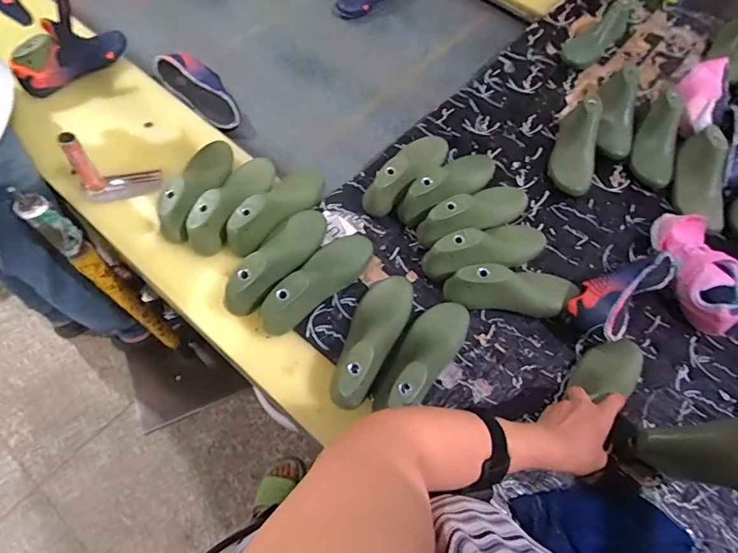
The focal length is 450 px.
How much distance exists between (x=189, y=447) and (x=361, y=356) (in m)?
0.926

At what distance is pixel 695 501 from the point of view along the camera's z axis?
0.595m

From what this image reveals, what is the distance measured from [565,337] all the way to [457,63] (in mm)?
668

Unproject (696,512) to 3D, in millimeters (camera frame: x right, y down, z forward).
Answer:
(432, 311, 589)

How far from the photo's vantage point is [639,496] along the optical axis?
1.888ft

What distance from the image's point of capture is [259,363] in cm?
64.0

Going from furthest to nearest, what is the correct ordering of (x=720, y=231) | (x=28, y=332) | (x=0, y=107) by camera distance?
(x=28, y=332), (x=720, y=231), (x=0, y=107)

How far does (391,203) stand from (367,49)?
2.142 feet

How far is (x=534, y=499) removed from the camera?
55.0 centimetres

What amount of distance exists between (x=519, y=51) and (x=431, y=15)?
235 millimetres

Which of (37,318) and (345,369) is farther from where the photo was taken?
(37,318)

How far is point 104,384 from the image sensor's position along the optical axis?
51.62 inches

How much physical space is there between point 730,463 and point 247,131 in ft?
2.985

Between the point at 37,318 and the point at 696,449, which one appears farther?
the point at 37,318

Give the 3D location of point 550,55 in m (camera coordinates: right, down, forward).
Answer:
(0.420, -0.513, 1.034)

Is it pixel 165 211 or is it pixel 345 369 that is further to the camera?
pixel 165 211

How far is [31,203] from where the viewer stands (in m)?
0.678

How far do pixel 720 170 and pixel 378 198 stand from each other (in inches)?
32.18

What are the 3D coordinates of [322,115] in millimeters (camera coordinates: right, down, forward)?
(-101, -354, 979)

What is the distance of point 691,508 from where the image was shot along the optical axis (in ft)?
1.935

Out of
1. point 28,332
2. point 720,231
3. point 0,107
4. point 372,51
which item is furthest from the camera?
point 28,332

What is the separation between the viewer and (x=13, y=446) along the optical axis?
1.217m

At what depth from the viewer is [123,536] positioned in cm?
112.0
